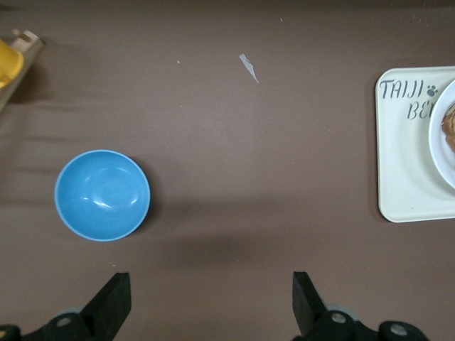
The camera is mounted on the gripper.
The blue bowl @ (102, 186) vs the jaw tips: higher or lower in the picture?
Higher
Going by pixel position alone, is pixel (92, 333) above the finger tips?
No
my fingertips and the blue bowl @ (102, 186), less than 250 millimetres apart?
No
